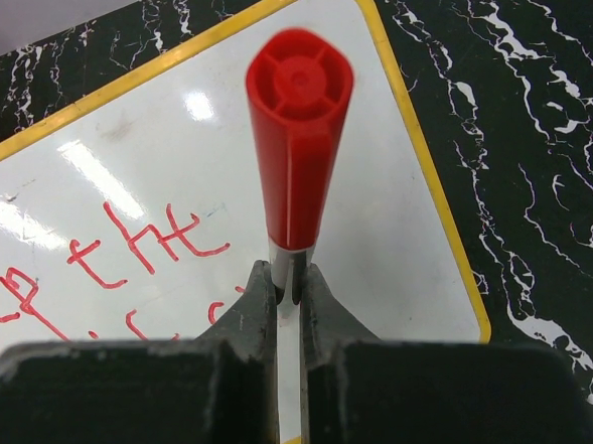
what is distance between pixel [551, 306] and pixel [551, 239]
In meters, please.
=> 0.045 meters
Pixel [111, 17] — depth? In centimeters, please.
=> 47.8 centimeters
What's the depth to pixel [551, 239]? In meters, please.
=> 0.259 meters
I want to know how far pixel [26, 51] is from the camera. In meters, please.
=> 0.490 meters
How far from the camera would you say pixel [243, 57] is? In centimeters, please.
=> 15.5 centimeters
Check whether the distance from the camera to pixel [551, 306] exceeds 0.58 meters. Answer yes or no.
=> no
